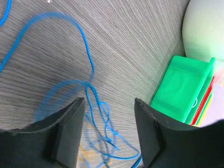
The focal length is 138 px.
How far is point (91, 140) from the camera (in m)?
0.20
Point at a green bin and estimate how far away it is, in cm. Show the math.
Position in the image: (182, 91)
Endpoints: (164, 74), (200, 91)
Apparent size = √((200 - 164)² + (91 - 74)²) = 40 px
True size ≈ 8.1 cm
Depth = focal length × true size / apparent size = 138 × 8.1 / 40 = 27.9 cm
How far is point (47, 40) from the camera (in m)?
0.11
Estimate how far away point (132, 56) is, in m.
0.20
